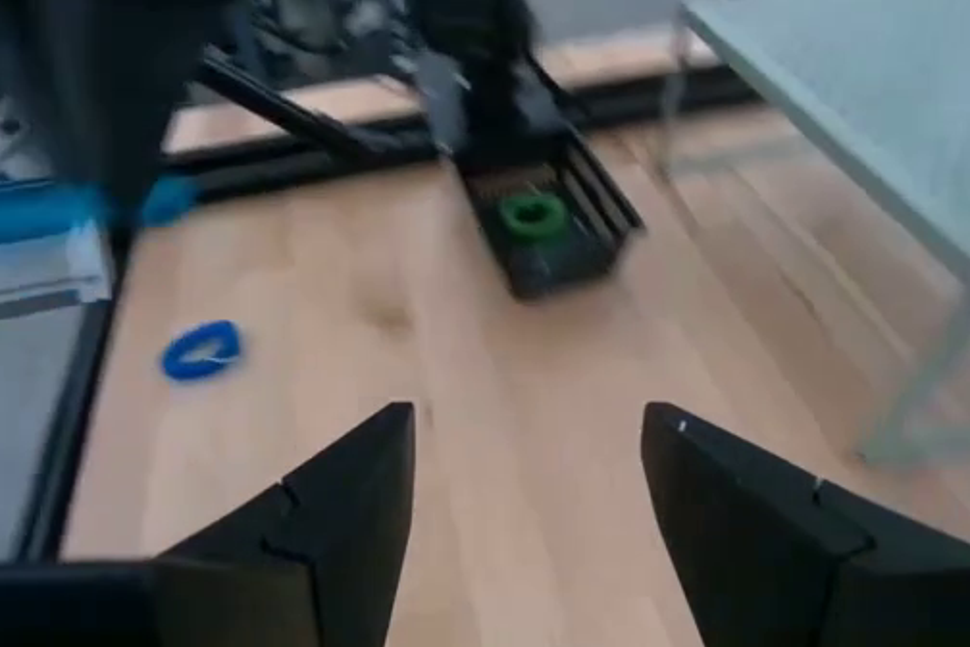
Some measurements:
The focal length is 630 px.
Q: Distance, please: fingertips to the blue loop clip.
A: 42.3 cm
Q: Robot, how far forward along the gripper's axis is the small black basket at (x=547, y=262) from your fingertips?
A: 34.5 cm
Q: Looking at the image, how far left or right of the fingertips is the small black basket?
A: right: 3.9 cm
